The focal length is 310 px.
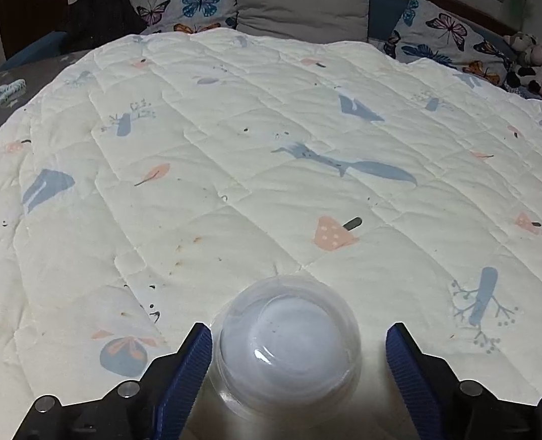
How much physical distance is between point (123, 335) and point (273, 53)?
1.168 feet

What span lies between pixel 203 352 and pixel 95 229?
11.6 cm

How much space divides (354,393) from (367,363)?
0.052 ft

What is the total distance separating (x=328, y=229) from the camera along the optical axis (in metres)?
0.176

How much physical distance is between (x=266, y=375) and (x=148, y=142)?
19.4cm

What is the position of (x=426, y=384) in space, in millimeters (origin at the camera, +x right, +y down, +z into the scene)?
(43, 45, 70)

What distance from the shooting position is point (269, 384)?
4.51 inches

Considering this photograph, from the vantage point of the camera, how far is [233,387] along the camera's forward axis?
0.115 m

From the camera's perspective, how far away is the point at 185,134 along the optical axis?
23.6cm

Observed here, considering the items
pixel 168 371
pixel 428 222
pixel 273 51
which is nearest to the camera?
pixel 168 371

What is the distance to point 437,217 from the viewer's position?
0.622 ft

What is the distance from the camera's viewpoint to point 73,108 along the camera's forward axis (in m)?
0.268

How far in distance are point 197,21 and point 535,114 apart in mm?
1356

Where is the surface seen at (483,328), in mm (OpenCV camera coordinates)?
(119, 59, 137)

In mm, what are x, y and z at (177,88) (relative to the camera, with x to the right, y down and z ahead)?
(-97, -135, 287)

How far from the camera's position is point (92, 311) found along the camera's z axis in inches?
5.37

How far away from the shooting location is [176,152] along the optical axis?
0.725 feet

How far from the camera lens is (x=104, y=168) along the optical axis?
209mm

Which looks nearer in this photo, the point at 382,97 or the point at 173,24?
the point at 382,97

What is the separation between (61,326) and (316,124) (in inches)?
9.17

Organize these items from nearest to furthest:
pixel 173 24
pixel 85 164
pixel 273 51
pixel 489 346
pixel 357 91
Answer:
pixel 489 346 → pixel 85 164 → pixel 357 91 → pixel 273 51 → pixel 173 24

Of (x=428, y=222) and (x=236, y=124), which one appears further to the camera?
(x=236, y=124)

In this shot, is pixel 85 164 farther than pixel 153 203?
Yes
